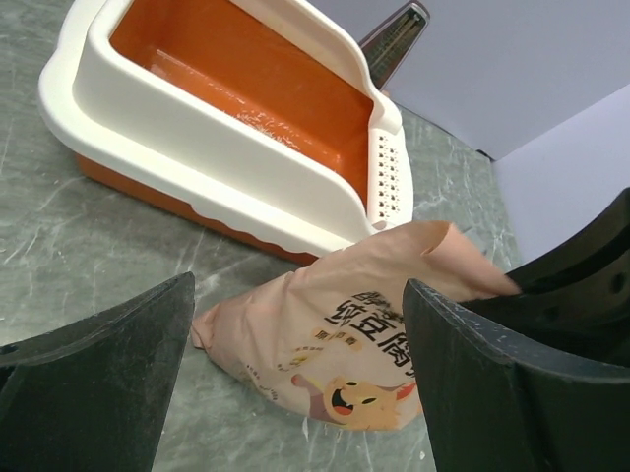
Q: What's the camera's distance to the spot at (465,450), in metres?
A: 0.089 m.
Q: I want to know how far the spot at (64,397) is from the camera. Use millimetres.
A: 73 mm.
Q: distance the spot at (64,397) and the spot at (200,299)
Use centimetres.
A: 33.4 cm.
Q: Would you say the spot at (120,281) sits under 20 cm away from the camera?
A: No.
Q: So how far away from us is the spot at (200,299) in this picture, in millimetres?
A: 397 mm.
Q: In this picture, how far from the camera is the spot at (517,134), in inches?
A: 36.3 in.
